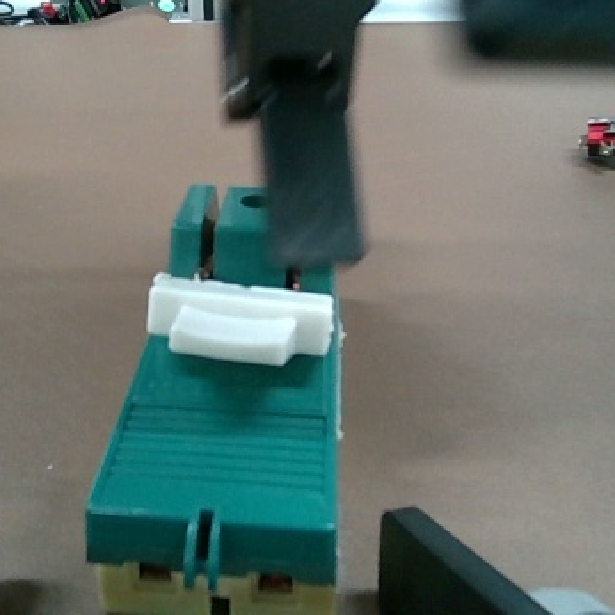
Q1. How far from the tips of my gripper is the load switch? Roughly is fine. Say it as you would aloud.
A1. two inches

